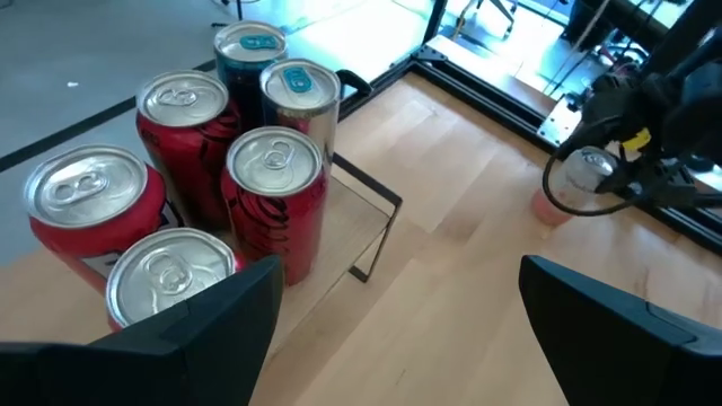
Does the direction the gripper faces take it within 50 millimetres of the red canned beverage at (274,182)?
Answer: No
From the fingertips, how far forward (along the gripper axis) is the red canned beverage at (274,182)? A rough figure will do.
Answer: 10 centimetres
